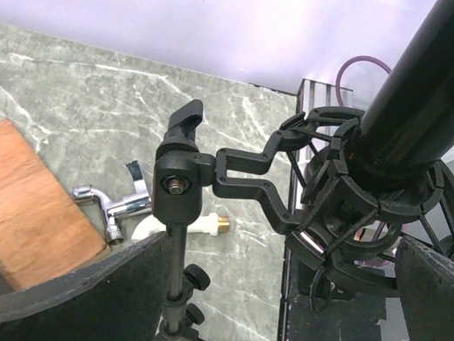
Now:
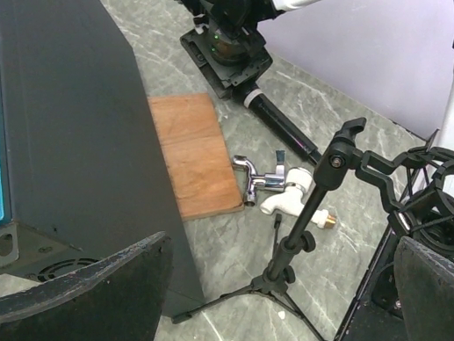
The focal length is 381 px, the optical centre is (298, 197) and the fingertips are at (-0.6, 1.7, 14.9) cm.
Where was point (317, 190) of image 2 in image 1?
[173, 230]
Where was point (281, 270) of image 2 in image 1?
[181, 319]
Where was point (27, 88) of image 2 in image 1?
out of view
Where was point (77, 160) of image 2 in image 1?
out of view
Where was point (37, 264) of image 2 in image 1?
out of view
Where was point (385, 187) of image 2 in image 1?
[265, 197]
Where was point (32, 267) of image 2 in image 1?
out of view
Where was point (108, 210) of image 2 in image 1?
out of view
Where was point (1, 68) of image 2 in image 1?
out of view
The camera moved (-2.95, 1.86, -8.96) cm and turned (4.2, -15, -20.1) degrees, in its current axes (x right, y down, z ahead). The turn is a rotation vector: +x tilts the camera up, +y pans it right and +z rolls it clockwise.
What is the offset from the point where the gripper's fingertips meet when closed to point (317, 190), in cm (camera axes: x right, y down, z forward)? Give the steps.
In image 1: (173, 230)
Lens distortion: small
With the camera's turn undone = (173, 230) rotated by (-4.2, 15, 20.1) degrees = (266, 229)
Shift in x = 266 − 317 = -51 px
Pixels from centre = 266 − 298 = -32 px
Depth = (focal length × move right − pixels from centre × move ahead) ÷ shift = (381 × (-2.95) − (-32) × (-8.96)) ÷ (-51) = (-1123.95 − 286.72) ÷ (-51) = -1410.67 ÷ (-51) = 27.7 cm
Right of the camera = (x − centre x) × depth ÷ focal length = (317 − 298) × 27.7 ÷ 381 = 1.4 cm
Down from the camera = (y − centre y) × depth ÷ focal length = (190 − 197) × 27.7 ÷ 381 = -0.5 cm
From the fingertips = (right, down, depth) − fingertips = (1.4, -0.5, 27.7) − (-0.6, 1.7, 14.9) = (2.0, -2.2, 12.8) cm
If I closed now, would that point be between the fingertips? no
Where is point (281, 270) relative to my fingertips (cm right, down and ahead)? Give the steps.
In image 1: (181, 319)
Lens distortion: small
With the camera's turn undone = (181, 319) rotated by (-4.2, 15, 20.1) degrees = (243, 313)
Shift in y = 313 − 270 = 43 px
Pixels from centre = 313 − 197 = 116 px
Depth = (focal length × move down − pixels from centre × move ahead) ÷ shift = (381 × 1.86 − 116 × (-8.96)) ÷ 43 = (708.66 − (-1039.36)) ÷ 43 = 1748.02 ÷ 43 = 40.7 cm
Right of the camera = (x − centre x) × depth ÷ focal length = (281 − 298) × 40.7 ÷ 381 = -1.8 cm
Down from the camera = (y − centre y) × depth ÷ focal length = (270 − 197) × 40.7 ÷ 381 = 7.8 cm
From the fingertips = (right, down, depth) − fingertips = (-1.8, 7.8, 40.7) − (-0.6, 1.7, 14.9) = (-1.2, 6.1, 25.8) cm
If I closed now, would that point be between the fingertips? no
